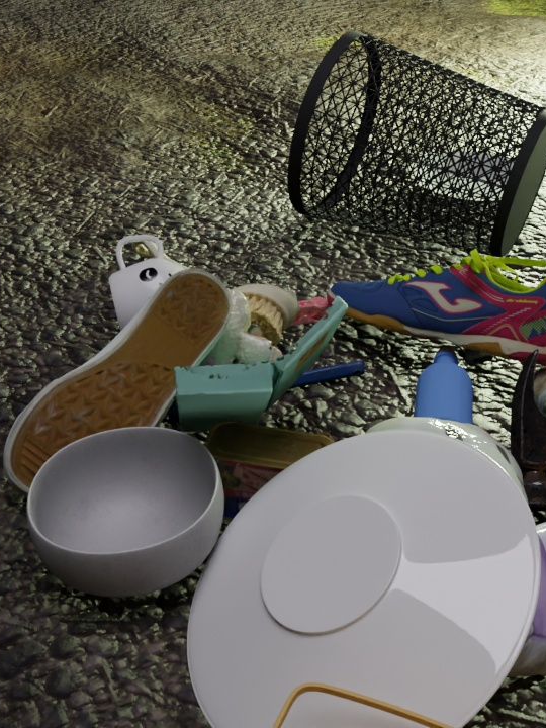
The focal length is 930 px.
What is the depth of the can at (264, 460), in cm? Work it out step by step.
Edges: (226, 517), (331, 437)
True span across the line of sight: about 9.8 cm
Span in pixels = sqrt((331 - 226)^2 + (517 - 437)^2) = 132 px
Depth = focal length * true span / span in pixels = 930 * 9.8 / 132 = 69.0 cm
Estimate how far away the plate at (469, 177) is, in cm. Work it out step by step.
Edges: (407, 171), (510, 174)
True span across the line of sight: about 13.6 cm
Span in pixels = sqrt((510 - 407)^2 + (174 - 171)^2) = 103 px
Depth = focal length * true span / span in pixels = 930 * 13.6 / 103 = 122.8 cm
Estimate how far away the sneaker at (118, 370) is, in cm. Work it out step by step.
Edges: (12, 482), (227, 295)
True span across the line of sight: about 23.1 cm
Span in pixels = sqrt((227 - 12)^2 + (482 - 295)^2) = 285 px
Depth = focal length * true span / span in pixels = 930 * 23.1 / 285 = 75.4 cm
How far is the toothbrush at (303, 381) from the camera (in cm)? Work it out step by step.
Edges: (168, 416), (363, 362)
True span across the line of sight: about 17.9 cm
Span in pixels = sqrt((363 - 168)^2 + (416 - 362)^2) = 202 px
Depth = focal length * true span / span in pixels = 930 * 17.9 / 202 = 82.4 cm
